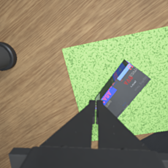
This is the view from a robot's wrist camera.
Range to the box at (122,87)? approx. 36.0 cm
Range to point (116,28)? approx. 37.6 cm
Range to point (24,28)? approx. 41.2 cm
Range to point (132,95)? approx. 36.4 cm
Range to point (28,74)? approx. 46.2 cm
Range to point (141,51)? approx. 38.7 cm
